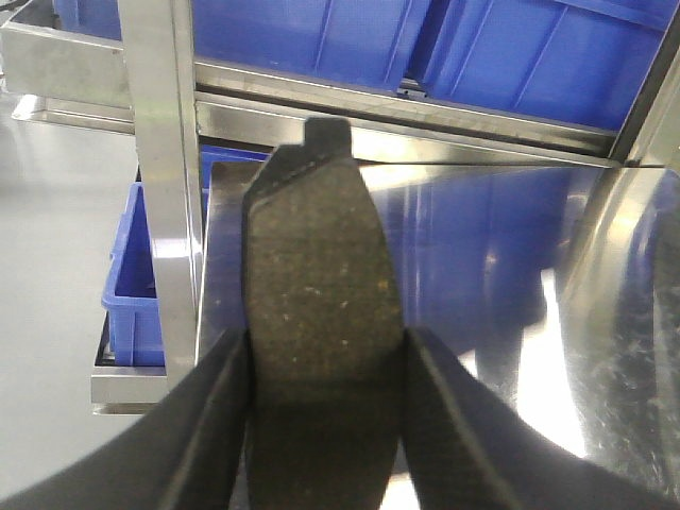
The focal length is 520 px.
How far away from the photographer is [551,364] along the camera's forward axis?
15.89 inches

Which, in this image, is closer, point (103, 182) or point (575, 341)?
point (575, 341)

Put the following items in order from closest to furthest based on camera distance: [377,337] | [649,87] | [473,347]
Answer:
[377,337]
[473,347]
[649,87]

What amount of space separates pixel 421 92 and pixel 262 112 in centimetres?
25.3

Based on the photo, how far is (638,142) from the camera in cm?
69.8

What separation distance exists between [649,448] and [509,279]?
173 millimetres

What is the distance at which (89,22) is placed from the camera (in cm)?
59.6

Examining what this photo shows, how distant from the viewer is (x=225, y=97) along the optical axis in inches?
23.36

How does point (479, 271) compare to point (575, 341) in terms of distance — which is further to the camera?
point (479, 271)

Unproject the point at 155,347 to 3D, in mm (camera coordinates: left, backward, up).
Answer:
(302, -921, -201)

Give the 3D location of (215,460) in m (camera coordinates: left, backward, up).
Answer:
(0.017, -0.081, -0.035)

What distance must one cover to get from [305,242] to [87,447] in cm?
130.3

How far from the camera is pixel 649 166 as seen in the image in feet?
2.350

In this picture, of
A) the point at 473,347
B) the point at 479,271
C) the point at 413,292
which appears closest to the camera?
the point at 473,347

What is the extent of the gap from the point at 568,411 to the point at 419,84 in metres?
0.496

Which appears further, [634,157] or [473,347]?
[634,157]

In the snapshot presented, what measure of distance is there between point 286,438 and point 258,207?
0.049 meters

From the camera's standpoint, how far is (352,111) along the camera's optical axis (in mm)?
652

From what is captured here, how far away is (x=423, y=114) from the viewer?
2.202 feet

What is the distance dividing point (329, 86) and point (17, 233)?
5.292 ft

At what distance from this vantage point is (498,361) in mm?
401

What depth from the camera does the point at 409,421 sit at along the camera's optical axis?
0.348ft

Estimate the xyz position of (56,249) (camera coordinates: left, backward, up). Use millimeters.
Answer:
(909, -1765, -53)
